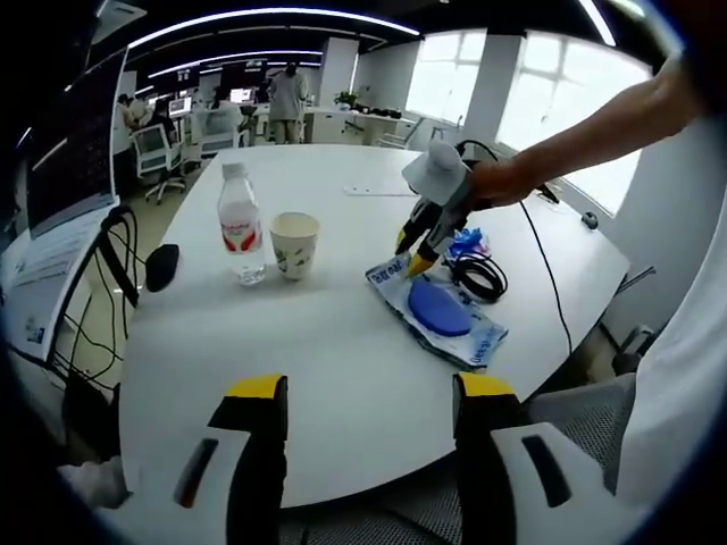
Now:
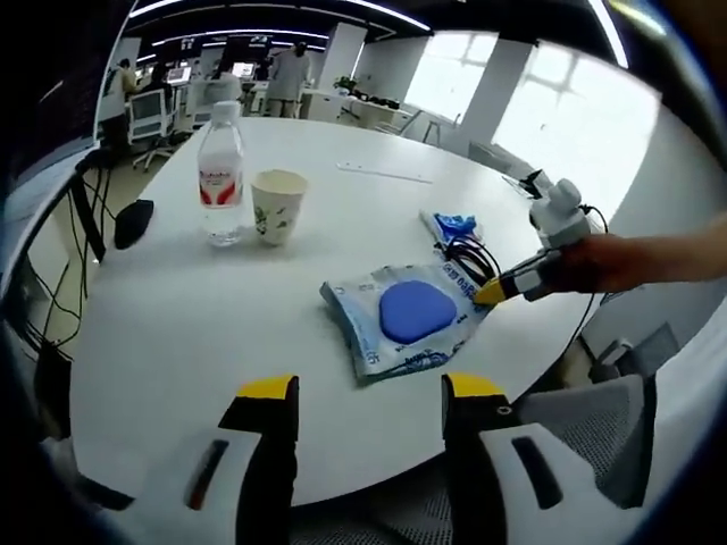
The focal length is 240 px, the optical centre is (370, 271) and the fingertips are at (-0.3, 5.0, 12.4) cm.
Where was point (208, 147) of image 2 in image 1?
[225, 199]
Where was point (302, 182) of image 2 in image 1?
[315, 223]
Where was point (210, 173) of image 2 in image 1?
[231, 225]
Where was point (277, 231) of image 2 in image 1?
[297, 268]
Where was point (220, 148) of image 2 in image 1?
[237, 199]
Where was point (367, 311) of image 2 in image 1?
[386, 329]
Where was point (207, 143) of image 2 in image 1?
[224, 197]
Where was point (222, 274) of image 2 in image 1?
[251, 309]
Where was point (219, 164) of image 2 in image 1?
[238, 216]
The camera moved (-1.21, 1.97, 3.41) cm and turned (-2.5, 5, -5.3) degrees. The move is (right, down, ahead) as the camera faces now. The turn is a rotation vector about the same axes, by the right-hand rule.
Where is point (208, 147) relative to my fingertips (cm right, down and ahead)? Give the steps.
Same point in image 1: (225, 199)
Lens distortion: too large to triangulate
Depth by eye ≈ 17.6 cm
Right of the camera ≈ -16.4 cm
Down from the camera ≈ -12.6 cm
From the fingertips = (right, down, depth) − fingertips = (-16.4, -12.6, 17.6) − (-0.3, 5.0, 12.4) = (-16.1, -17.6, 5.2) cm
Between the fingers? no
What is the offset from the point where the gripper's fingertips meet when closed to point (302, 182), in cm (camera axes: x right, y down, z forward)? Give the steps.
Same point in image 1: (315, 223)
Lens distortion: too large to triangulate
Depth by eye ≈ 27.3 cm
Right of the camera ≈ -8.4 cm
Down from the camera ≈ -11.0 cm
From the fingertips = (right, down, depth) − fingertips = (-8.4, -11.0, 27.3) − (-0.3, 5.0, 12.4) = (-8.1, -16.0, 14.9) cm
Between the fingers? no
